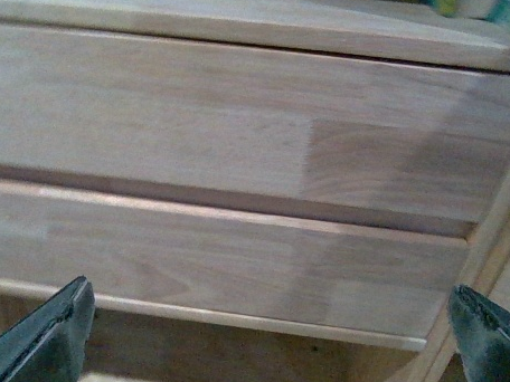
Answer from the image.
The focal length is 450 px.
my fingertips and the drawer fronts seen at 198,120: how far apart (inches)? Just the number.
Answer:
11.7
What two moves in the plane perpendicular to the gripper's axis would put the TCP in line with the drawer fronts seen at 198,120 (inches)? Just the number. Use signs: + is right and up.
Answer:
(-1.4, -2.3)
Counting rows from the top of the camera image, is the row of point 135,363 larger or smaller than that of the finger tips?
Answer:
larger
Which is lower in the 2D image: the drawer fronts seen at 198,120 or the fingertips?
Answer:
the fingertips
